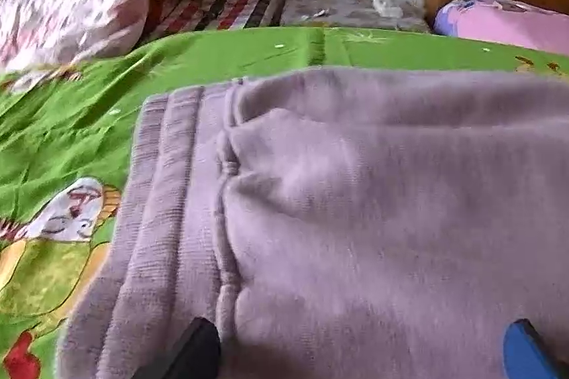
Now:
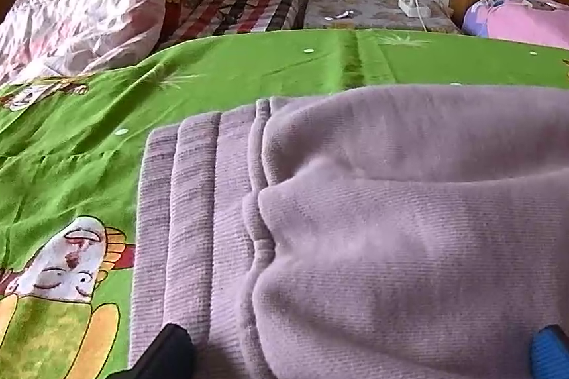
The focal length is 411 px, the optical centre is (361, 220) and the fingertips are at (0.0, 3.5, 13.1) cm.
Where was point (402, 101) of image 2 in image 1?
[342, 80]
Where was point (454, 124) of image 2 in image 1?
[381, 97]
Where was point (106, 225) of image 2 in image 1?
[104, 184]
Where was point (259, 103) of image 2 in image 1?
[235, 80]
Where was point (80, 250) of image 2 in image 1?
[82, 204]
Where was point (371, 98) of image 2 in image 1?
[321, 74]
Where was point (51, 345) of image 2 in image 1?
[56, 275]
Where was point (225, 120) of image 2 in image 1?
[208, 89]
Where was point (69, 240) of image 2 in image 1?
[73, 196]
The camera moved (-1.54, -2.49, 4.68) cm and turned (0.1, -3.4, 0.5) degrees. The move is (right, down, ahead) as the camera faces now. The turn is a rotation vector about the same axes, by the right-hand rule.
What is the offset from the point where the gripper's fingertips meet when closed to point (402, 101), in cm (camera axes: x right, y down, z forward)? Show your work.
Same point in image 1: (342, 80)
Lens distortion: small
Without the rotation = (342, 80) rotated by (-0.1, 3.4, -0.5) degrees = (365, 81)
Disparity in x = 365 - 402 = -37 px
Pixels from centre = 365 - 361 = 4 px
Depth = (focal length * move right - pixels from centre * move ahead) / disparity = (411 * (-1.54) - 4 * 4.68) / (-37) = (-632.94 - 18.72) / (-37) = -651.66 / (-37) = 17.6 cm
Right of the camera ≈ 1.8 cm
Down from the camera ≈ -5.3 cm
From the fingertips = (right, down, depth) - fingertips = (1.8, -5.3, 17.6) - (0.0, 3.5, 13.1) = (1.8, -8.8, 4.5) cm
Between the fingers? no
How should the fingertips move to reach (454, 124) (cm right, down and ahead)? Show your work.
Same point in image 1: (381, 97)
Lens distortion: small
Without the rotation = (381, 97) rotated by (-0.1, 3.4, -0.5) degrees = (404, 97)
Disparity in x = 404 - 454 = -50 px
Pixels from centre = 404 - 361 = 43 px
Depth = (focal length * move right - pixels from centre * move ahead) / disparity = (411 * (-1.54) - 43 * 4.68) / (-50) = (-632.94 - 201.24) / (-50) = -834.18 / (-50) = 16.7 cm
Right of the camera ≈ 3.9 cm
Down from the camera ≈ -4.0 cm
From the fingertips = (right, down, depth) - fingertips = (3.9, -4.0, 16.7) - (0.0, 3.5, 13.1) = (3.9, -7.5, 3.6) cm
Between the fingers? no
